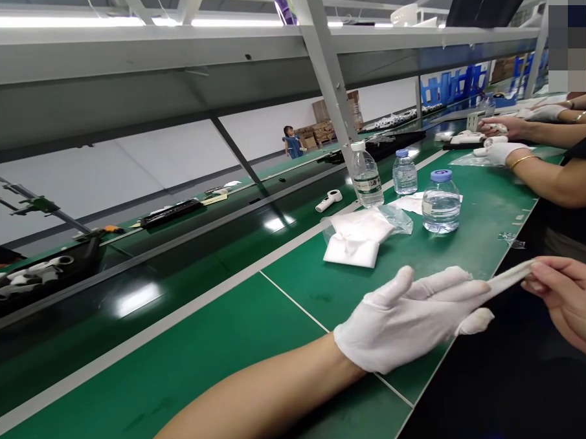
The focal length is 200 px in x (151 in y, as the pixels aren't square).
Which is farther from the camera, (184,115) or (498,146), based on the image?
(184,115)

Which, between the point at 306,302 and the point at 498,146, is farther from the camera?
the point at 498,146

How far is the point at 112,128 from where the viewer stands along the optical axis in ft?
2.743

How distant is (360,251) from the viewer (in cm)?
35.8

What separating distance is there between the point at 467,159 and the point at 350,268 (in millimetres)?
717

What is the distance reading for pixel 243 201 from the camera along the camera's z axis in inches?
46.60

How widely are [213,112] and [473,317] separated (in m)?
1.262

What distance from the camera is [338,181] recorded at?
108.1 cm

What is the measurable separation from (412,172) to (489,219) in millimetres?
250

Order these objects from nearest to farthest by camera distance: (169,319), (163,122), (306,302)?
(306,302) < (169,319) < (163,122)

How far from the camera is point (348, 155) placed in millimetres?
505

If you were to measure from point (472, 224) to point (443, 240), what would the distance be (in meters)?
0.085

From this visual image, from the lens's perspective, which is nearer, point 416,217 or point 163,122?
point 416,217

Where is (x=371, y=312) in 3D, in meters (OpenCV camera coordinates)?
(0.073, 0.116, 0.182)

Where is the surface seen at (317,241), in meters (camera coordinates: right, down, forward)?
(0.063, 0.070, 0.492)

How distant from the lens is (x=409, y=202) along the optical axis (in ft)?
1.662

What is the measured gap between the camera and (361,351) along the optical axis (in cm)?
18.1

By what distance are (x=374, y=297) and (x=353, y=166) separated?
1.380 feet

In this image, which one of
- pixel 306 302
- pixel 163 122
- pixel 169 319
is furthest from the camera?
pixel 163 122

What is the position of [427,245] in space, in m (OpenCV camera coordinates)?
(0.262, 0.068, 0.359)

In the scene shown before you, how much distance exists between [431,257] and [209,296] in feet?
1.464

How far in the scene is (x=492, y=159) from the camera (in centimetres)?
48.7

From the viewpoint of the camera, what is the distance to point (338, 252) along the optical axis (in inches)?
15.12
